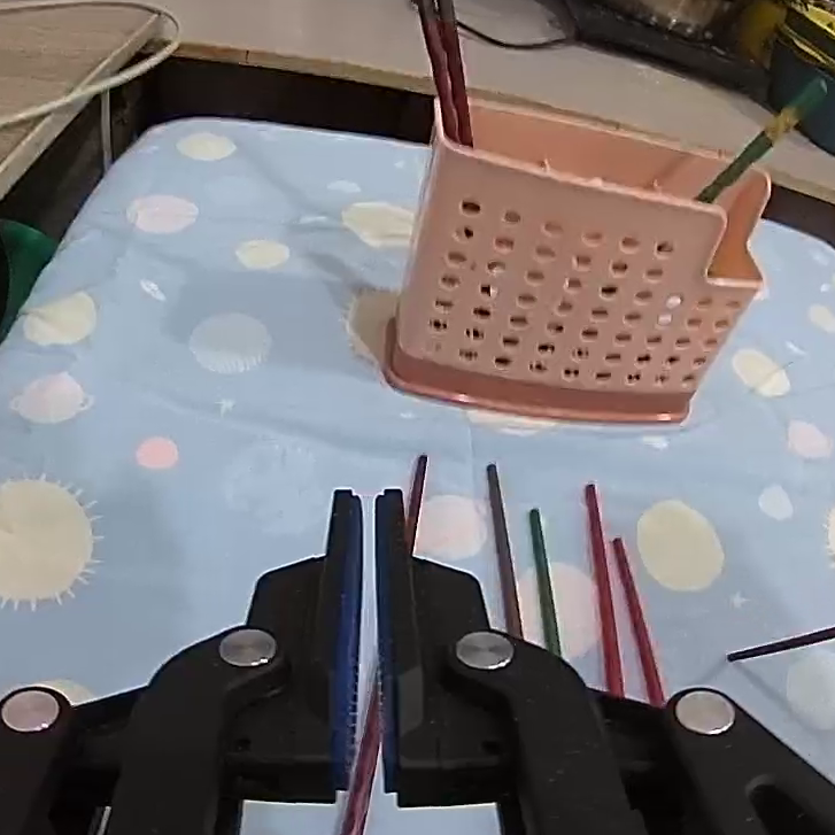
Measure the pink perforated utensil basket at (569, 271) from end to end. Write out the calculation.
True size ≈ 15.7 cm
Edge pixels: (552, 417), (613, 130)
Size in the image = √((613 − 552)² + (417 − 130)²) = 293 px
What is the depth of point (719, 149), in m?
0.643
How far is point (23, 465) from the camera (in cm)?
30.4
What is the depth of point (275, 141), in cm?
56.4
